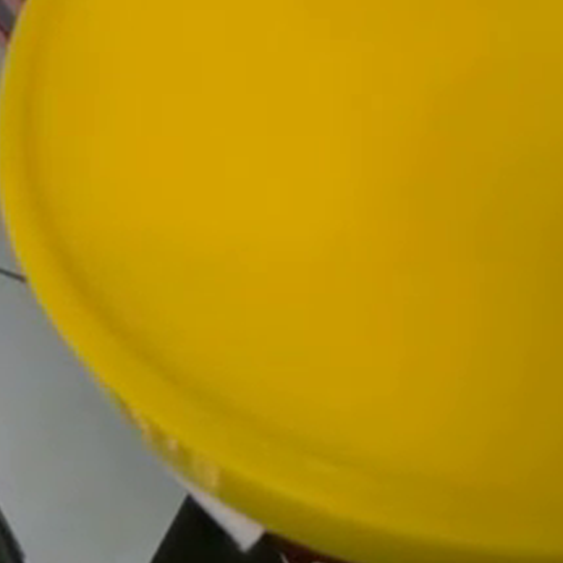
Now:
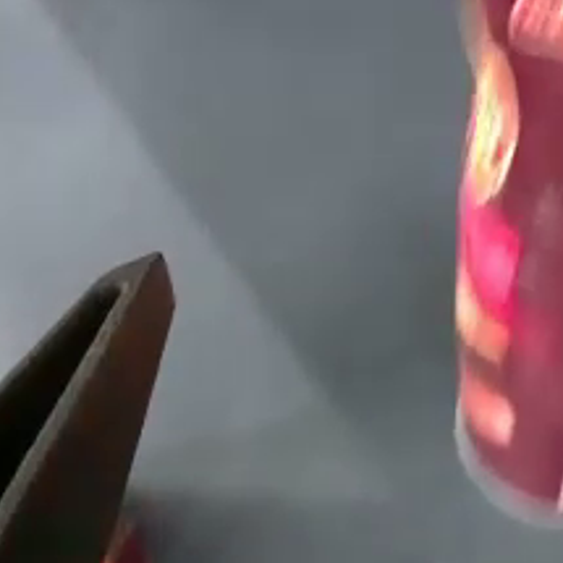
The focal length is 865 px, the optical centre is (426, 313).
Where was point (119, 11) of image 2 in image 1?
out of view
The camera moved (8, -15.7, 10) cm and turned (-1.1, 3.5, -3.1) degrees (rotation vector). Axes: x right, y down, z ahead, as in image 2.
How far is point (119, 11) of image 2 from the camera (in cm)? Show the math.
Match in image 1: out of view, so can't triangulate
Depth ~ 37.2 cm
